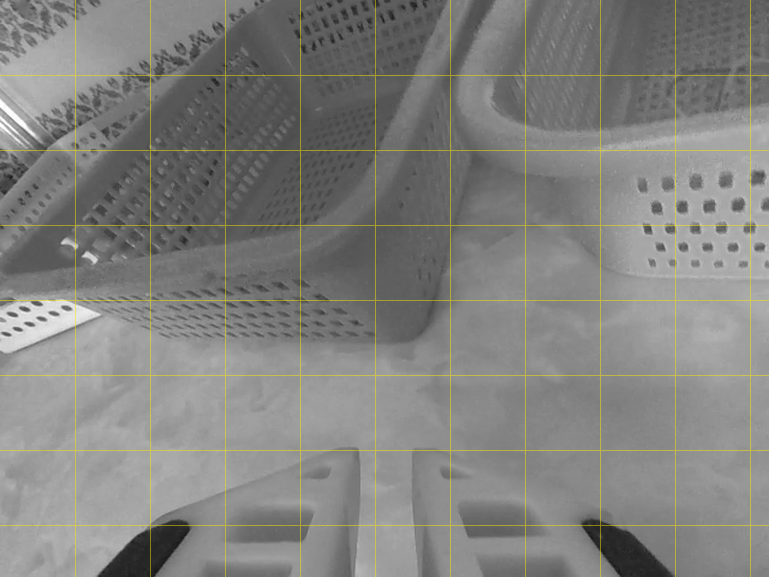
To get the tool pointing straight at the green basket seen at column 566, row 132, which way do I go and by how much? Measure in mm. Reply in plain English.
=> Move the gripper 51 mm right and 55 mm up.
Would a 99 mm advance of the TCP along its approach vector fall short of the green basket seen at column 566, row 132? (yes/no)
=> No
